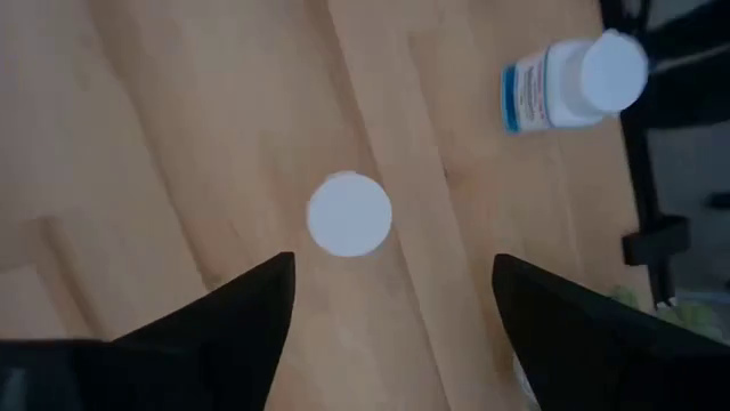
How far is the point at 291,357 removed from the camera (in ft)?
0.88

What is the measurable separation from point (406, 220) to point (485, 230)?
0.208ft

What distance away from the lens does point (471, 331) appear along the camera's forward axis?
0.29 m

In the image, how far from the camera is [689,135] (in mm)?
304

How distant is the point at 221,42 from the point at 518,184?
0.762 feet

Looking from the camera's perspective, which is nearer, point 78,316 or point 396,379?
point 78,316

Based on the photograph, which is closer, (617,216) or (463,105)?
(463,105)

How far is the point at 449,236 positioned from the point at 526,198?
2.69 inches

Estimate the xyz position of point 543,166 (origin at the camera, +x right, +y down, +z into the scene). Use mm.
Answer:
(137, -33, 286)

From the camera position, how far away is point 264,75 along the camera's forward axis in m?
0.24

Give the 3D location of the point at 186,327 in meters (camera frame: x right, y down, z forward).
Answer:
(-0.031, 0.020, 0.063)

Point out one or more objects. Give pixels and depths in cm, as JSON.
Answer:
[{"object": "white-capped bottle", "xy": [350, 214], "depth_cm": 19.6}]

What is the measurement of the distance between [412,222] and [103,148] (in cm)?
21.0

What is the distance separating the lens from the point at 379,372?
0.928 ft

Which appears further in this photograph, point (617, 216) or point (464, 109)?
point (617, 216)

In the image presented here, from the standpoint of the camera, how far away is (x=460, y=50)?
263 millimetres

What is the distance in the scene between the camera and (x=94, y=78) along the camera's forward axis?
226mm

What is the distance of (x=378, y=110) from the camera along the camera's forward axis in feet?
0.85
